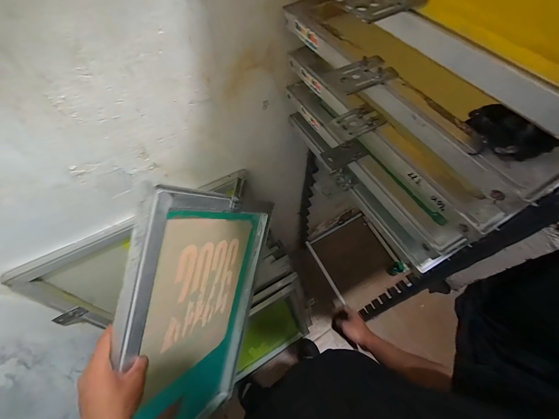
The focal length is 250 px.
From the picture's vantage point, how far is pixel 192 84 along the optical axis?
498 mm

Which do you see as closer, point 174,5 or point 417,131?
point 417,131

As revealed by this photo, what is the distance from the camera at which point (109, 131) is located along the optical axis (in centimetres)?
49.0

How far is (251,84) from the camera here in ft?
1.90

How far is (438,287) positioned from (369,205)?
130.5cm

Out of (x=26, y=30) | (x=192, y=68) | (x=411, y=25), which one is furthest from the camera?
(x=192, y=68)

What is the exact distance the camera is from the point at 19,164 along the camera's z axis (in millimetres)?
450

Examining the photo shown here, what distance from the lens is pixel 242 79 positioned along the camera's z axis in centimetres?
56.7

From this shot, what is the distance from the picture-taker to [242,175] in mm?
765

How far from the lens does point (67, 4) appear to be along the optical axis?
1.106ft

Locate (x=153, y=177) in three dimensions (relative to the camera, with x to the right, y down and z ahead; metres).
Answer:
(-0.320, -0.082, 0.624)

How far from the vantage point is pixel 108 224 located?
660 mm

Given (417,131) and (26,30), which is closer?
(417,131)

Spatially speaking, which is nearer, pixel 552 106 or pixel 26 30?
pixel 552 106

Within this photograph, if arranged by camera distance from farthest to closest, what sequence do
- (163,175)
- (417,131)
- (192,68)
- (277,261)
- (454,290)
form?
(454,290) > (277,261) > (163,175) > (192,68) > (417,131)

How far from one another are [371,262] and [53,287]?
1.45 meters

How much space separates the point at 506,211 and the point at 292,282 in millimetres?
883

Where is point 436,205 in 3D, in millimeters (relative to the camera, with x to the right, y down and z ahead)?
(215, -6, 336)

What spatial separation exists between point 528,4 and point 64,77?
0.60 metres

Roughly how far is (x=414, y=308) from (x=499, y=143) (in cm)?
148.6

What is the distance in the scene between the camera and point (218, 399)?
0.74 meters

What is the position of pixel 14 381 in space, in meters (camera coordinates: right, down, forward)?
(-0.638, 0.414, 0.592)

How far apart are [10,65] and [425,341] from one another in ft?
5.97
